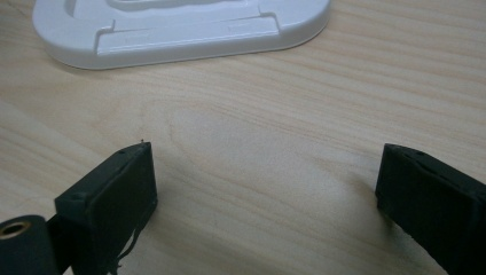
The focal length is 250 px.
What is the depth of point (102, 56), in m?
0.12
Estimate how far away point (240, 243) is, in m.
0.09
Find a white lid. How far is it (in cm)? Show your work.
Position in the image: (100, 33)
Edges: (39, 34), (315, 34)
Size in the image = 315 - 39 = 276 px
Real size ~ 14.4 cm
Depth = focal length * real size / size in the image = 250 * 14.4 / 276 = 13.0 cm
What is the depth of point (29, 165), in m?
0.11
